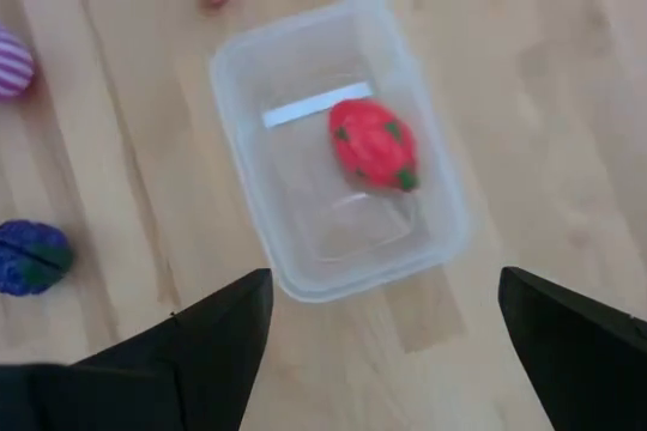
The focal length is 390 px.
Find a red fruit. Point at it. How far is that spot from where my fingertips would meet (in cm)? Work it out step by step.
Where the fingertips would meet: pixel (385, 283), depth ≈ 10.9 cm
Red fruit: pixel (374, 141), depth ≈ 23.8 cm
Forward = object depth - fingertip depth = 23.8 - 10.9 = 12.9 cm
Right of the fingertips ≈ 0.6 cm
Down from the fingertips ≈ -6.5 cm
Total distance = √(forward² + right² + down²) = √(12.9² + 0.6² + (-6.5)²) = 14.5 cm
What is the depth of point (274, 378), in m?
0.272
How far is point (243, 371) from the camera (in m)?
0.085
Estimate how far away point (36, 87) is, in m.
0.288
